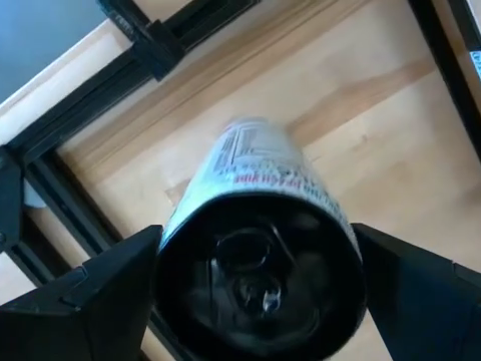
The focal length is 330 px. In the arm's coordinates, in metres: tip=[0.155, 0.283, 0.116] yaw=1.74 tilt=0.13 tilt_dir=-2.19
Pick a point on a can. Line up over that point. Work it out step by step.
Can: pixel (261, 292)
Where the gripper would land: (258, 240)
Offset right in the image ~ 0.002 m
Offset up in the image ~ -0.001 m
Image right, in the arm's axes = (cos(yaw), sin(yaw)) = (cos(1.74), sin(1.74)) = (-0.168, 0.986)
Image up, in the arm's axes = (-sin(yaw), cos(yaw)) = (-0.986, -0.168)
Move = offset right * image right + offset up * image up = 0.002 * (-0.168, 0.986) + (-0.001) * (-0.986, -0.168) = (0.001, 0.002) m
New position = tip + move = (0.155, 0.283) + (0.001, 0.002) = (0.156, 0.285) m
Length of the move = sqrt(0.001**2 + 0.002**2) = 0.002 m
Lined up to begin with (within 0.02 m)? 0.002 < 0.02, so yes
